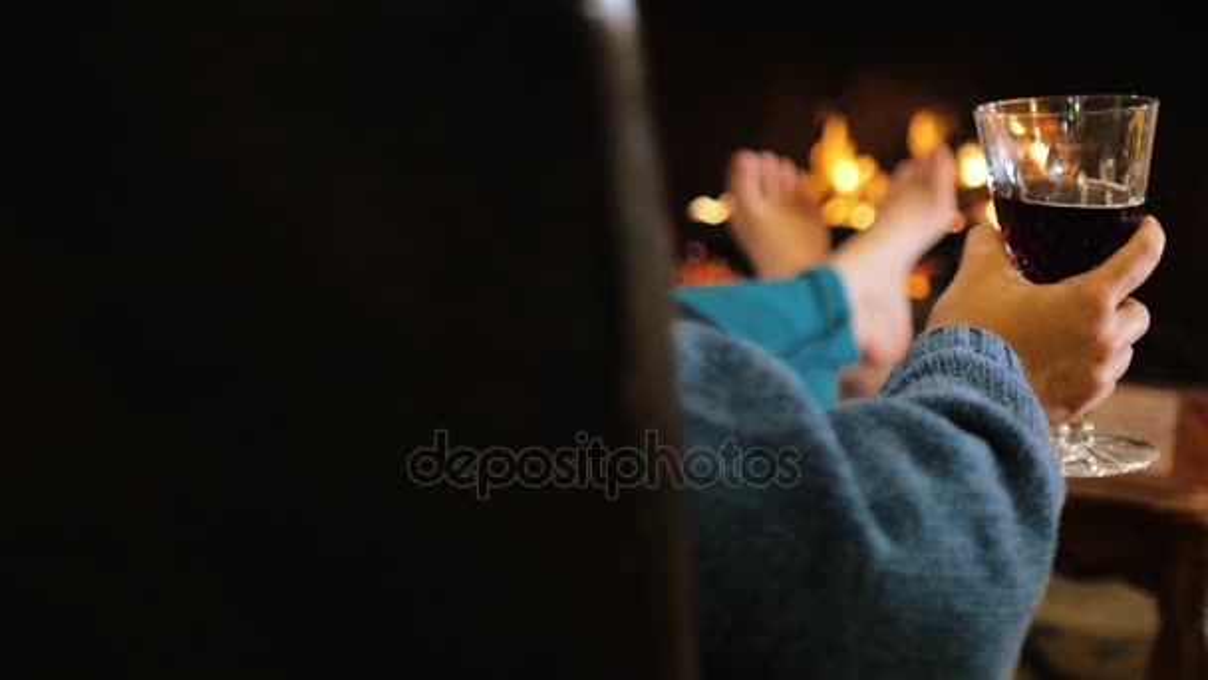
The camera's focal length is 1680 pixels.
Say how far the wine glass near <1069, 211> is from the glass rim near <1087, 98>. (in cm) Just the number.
5

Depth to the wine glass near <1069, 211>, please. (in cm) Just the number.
75

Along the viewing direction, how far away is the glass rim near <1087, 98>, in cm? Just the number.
76

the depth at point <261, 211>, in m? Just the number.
0.46

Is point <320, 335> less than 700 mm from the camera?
Yes.

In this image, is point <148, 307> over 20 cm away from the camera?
Yes.

